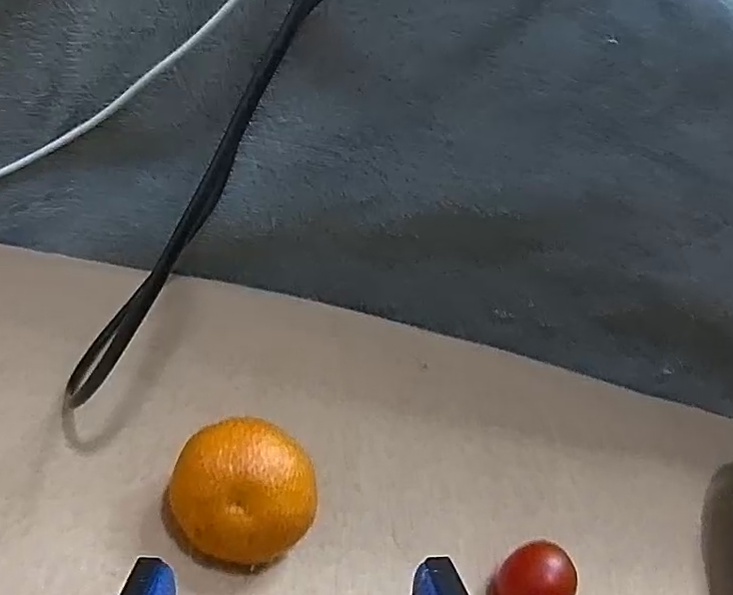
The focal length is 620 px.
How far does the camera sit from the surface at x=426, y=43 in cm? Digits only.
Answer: 18.1
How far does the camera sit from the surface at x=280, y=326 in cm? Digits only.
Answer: 21.9
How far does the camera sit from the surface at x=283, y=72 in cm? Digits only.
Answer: 18.4
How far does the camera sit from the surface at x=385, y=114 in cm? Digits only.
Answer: 19.6
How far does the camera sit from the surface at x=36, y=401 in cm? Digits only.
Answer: 15.4
